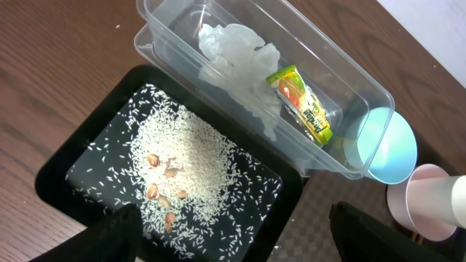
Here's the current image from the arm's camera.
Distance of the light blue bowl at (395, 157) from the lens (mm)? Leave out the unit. 397
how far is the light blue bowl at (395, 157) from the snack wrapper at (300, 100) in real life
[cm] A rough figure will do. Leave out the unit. 20
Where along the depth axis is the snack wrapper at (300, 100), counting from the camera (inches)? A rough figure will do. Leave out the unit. 14
